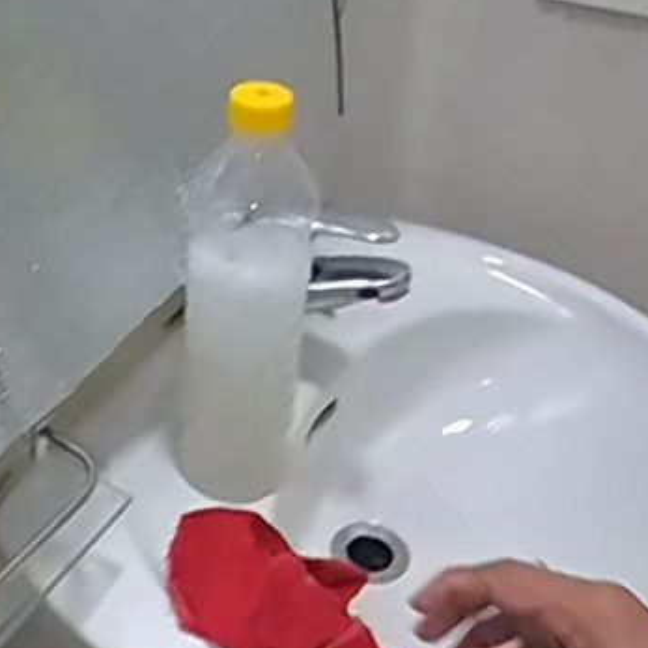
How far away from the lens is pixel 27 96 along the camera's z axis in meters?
0.503

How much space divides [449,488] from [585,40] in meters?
0.494

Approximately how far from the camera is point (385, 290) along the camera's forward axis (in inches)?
28.02

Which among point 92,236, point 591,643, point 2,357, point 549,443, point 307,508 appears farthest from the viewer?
point 307,508

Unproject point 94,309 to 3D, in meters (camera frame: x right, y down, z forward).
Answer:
(-0.126, -0.008, 0.566)

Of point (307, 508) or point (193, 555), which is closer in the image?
point (193, 555)

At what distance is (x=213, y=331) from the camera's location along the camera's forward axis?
618 millimetres

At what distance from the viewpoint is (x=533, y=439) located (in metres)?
0.812

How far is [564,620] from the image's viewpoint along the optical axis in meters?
0.397

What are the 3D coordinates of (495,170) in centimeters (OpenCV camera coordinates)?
(19.4, -17.4, 119.8)

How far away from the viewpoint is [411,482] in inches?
34.16

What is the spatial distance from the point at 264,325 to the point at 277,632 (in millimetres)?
174

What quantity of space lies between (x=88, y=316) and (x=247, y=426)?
0.140 meters

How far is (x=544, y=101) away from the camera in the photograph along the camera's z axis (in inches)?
44.08

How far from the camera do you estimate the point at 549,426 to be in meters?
0.800

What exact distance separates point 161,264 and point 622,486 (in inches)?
15.48

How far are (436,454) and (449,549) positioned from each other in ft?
0.284

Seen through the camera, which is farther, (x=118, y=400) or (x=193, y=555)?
(x=118, y=400)

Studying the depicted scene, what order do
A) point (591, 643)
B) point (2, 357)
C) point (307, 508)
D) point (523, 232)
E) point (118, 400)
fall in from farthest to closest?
point (523, 232), point (307, 508), point (118, 400), point (2, 357), point (591, 643)

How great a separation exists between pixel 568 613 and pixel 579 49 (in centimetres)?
79.7

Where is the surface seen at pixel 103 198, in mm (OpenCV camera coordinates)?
(-122, -70, 572)

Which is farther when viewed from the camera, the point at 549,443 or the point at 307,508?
the point at 307,508

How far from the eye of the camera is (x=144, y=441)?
69.9 cm
